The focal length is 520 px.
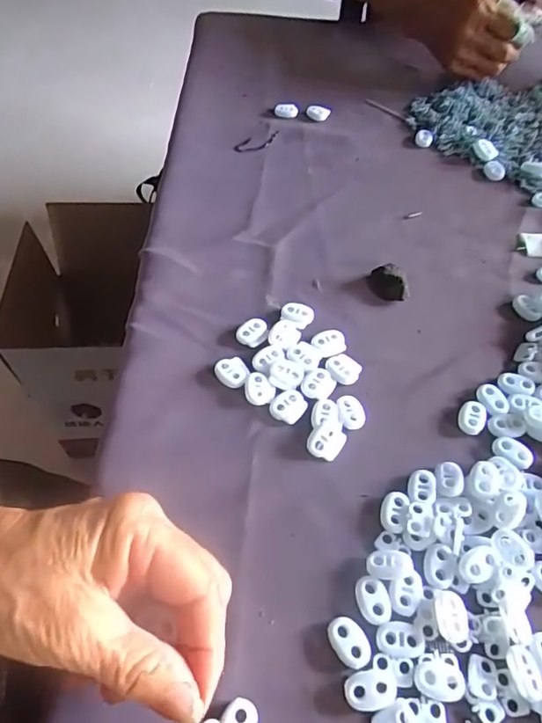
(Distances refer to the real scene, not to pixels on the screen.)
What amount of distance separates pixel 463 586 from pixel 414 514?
4.1cm

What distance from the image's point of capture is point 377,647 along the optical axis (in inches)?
9.70

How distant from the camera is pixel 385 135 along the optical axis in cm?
50.2

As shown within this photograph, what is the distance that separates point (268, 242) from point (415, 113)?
0.234 meters

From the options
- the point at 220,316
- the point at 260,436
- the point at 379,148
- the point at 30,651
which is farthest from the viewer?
the point at 379,148

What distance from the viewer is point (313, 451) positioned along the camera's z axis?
0.304m

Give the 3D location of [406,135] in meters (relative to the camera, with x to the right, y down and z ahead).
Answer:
(0.130, -0.217, 0.504)

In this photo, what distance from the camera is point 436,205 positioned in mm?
440

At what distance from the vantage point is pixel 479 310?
1.239 feet

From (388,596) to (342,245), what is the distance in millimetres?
257

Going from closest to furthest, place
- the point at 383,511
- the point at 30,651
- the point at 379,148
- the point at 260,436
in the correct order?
1. the point at 30,651
2. the point at 383,511
3. the point at 260,436
4. the point at 379,148

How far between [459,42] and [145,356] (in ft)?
1.437

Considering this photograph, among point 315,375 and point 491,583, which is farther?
point 315,375

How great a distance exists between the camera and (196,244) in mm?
409

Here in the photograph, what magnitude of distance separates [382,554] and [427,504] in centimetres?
3.9

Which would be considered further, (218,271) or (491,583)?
(218,271)

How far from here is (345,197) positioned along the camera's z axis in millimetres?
446

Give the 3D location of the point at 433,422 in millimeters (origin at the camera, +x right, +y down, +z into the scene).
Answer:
(100, 38, 323)

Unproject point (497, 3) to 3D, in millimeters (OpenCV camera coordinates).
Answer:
(214, -338, 495)

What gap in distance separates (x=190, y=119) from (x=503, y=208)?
30.4cm

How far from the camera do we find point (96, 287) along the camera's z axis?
835 millimetres

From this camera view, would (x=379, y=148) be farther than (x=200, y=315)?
Yes

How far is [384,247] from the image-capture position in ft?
1.356
